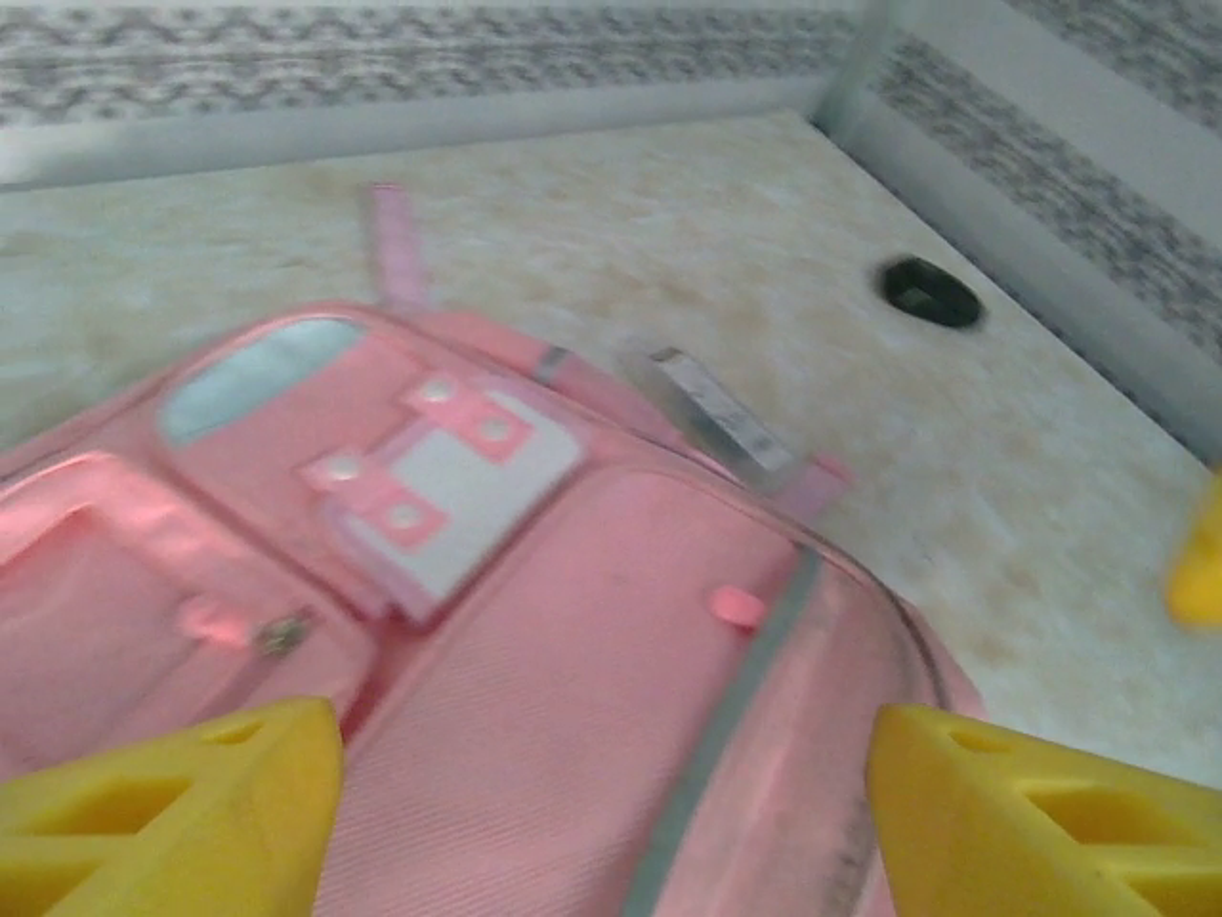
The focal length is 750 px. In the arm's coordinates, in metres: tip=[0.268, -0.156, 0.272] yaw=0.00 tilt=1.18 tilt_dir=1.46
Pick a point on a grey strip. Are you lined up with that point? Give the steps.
Grey strip: at (716, 405)
Spot straight below the gripper: below the image
Error right in the image: about 0.138 m
Error up in the image: about 0.314 m
Image right, in the arm's axes = (cos(yaw), sin(yaw)) = (cos(0.00), sin(0.00)) = (1.000, 0.000)
Image up, in the arm's axes = (-sin(yaw), cos(yaw)) = (0.000, 1.000)
Move = error right * image right + error up * image up = 0.138 * (1.000, 0.000) + 0.314 * (0.000, 1.000) = (0.138, 0.314) m
Target = tip + move = (0.268, -0.156) + (0.138, 0.314) = (0.406, 0.158) m
Length of the move = sqrt(0.138^2 + 0.314^2) = 0.343 m
Lined up (within 0.02 m)? 0.343 >= 0.02, so no
